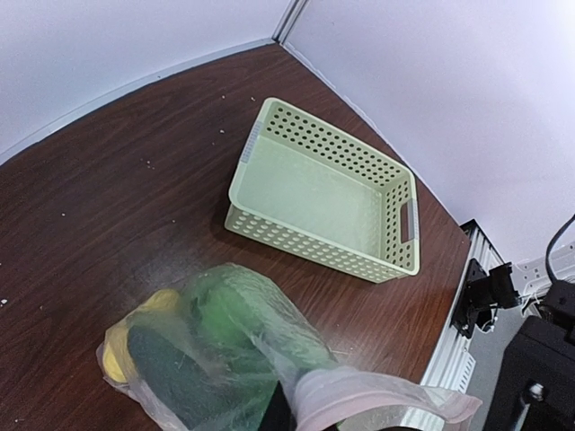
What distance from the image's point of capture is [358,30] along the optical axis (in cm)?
58.8

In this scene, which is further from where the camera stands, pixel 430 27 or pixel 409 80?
pixel 409 80

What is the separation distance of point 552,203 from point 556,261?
0.892 feet

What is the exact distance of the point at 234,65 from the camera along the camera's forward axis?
1.853 ft

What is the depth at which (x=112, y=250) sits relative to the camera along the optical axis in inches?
12.98

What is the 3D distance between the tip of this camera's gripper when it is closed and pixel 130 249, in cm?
32.4

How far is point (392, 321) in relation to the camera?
0.469m

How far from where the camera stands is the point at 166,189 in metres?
0.395

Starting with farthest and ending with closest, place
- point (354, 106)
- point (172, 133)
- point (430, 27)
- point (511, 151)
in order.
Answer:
point (354, 106) → point (511, 151) → point (430, 27) → point (172, 133)

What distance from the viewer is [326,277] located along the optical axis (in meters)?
0.449

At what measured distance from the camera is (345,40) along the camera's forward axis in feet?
2.038

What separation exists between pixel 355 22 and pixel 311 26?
120 millimetres

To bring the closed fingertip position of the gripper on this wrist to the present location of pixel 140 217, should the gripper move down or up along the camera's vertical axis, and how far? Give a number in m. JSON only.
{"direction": "up", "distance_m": 0.062}

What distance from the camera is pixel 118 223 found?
346mm

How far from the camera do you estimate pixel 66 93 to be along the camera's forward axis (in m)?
0.344

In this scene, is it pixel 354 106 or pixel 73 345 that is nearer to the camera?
pixel 73 345

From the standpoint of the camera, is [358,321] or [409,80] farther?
[409,80]

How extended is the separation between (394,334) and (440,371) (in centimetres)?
13.6

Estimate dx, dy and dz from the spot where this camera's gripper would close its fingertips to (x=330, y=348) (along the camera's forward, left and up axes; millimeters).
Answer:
(311, -49, -123)

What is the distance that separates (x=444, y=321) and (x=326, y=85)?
58.0 centimetres

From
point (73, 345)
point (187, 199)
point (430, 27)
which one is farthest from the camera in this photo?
point (430, 27)

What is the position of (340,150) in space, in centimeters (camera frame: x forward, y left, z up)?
(50.6, -7.9, 12.8)

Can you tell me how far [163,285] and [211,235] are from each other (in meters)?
0.095

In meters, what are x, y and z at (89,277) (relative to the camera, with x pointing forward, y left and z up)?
(0.303, 0.247, -0.064)

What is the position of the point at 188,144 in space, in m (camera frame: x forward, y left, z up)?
(0.440, 0.166, 0.126)

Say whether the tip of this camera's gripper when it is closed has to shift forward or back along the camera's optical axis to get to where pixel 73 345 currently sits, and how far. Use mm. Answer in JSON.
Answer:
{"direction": "forward", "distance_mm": 170}

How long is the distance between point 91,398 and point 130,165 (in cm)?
31.0
